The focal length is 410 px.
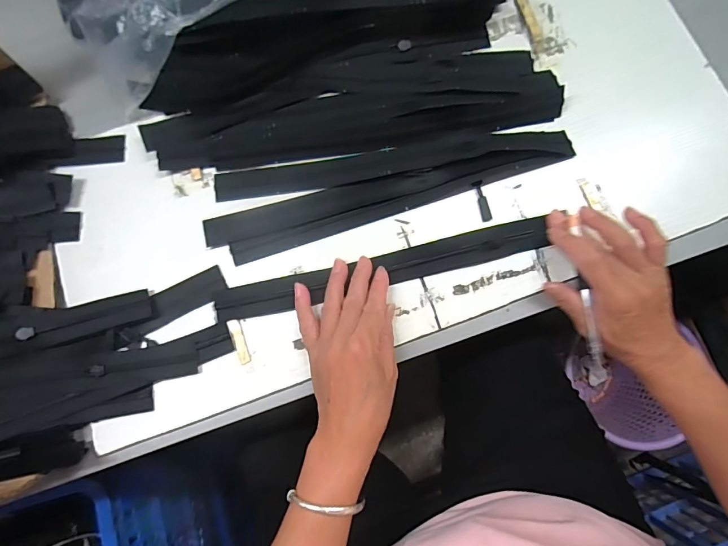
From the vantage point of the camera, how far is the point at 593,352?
0.362 m

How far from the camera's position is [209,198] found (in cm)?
42.0

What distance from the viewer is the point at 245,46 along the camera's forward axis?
1.356 feet

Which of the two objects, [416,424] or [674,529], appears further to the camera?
[416,424]

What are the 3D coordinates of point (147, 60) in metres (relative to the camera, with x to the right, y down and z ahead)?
(-0.201, -0.198, 0.385)

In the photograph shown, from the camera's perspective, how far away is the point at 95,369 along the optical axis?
37.4 cm

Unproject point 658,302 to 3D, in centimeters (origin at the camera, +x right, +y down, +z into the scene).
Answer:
(25.9, 2.6, 36.3)

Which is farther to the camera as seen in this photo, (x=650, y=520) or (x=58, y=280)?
(x=650, y=520)

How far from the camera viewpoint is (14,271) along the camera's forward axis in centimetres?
39.7

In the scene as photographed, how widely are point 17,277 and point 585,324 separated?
53.2 centimetres

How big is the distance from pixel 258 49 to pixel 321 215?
0.178 meters

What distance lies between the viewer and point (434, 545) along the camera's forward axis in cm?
31.7

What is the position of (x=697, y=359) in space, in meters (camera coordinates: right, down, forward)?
(0.296, 0.077, 0.367)

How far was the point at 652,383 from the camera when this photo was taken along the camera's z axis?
1.237 ft

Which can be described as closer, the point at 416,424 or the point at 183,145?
the point at 183,145

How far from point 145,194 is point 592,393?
3.549ft

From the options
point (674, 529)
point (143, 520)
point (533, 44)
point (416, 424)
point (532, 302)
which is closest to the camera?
point (532, 302)

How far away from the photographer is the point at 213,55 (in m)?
0.414

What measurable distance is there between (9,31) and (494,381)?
747 mm

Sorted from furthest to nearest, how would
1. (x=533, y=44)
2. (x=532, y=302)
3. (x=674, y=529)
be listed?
(x=674, y=529), (x=533, y=44), (x=532, y=302)

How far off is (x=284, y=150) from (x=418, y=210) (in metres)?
0.151

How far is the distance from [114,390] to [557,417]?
1.602ft

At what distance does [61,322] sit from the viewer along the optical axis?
38.3 cm
